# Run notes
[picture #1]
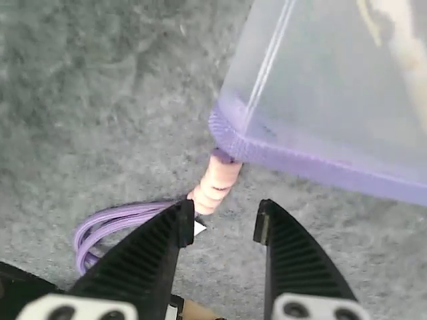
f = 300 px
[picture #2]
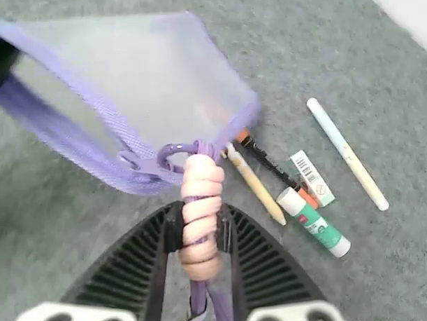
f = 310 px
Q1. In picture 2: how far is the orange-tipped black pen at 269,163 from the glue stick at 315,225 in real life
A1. 7.4 centimeters.

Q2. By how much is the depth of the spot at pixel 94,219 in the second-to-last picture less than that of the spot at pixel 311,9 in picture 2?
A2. 20.9 centimeters.

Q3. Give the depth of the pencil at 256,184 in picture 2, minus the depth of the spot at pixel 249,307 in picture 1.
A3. 7.6 centimeters.

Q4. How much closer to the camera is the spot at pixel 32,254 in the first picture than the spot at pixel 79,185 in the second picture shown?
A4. 7.8 centimeters.

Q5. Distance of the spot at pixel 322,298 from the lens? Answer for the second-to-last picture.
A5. 7.8 centimeters.

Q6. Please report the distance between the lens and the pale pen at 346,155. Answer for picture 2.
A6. 33.4 centimeters.

